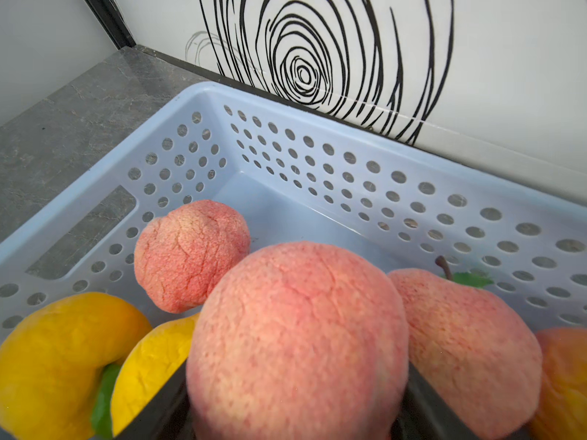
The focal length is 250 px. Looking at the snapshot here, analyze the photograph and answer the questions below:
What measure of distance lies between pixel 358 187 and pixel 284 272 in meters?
0.105

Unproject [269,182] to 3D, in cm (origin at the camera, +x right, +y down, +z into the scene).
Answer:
(-2.2, -3.3, 22.6)

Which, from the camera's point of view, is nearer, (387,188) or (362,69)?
(387,188)

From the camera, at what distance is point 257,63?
328 millimetres

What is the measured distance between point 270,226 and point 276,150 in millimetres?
59

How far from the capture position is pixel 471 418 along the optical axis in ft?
0.282

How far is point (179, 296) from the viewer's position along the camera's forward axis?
0.465 ft

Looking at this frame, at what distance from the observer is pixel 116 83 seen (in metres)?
0.391

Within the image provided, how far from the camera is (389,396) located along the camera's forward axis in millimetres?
63

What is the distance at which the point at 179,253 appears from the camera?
0.139 metres

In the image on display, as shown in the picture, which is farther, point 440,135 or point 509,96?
point 440,135

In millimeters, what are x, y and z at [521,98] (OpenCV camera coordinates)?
(171, -85, 183)

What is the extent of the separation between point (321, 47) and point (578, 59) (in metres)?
0.198

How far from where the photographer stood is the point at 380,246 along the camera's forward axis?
18.4 centimetres

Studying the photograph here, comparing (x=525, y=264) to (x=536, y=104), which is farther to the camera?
(x=536, y=104)

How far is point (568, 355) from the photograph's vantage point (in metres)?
0.103

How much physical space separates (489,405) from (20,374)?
20.0 centimetres

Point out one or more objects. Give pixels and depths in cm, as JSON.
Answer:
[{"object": "pink peach", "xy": [297, 323], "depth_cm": 6.1}]
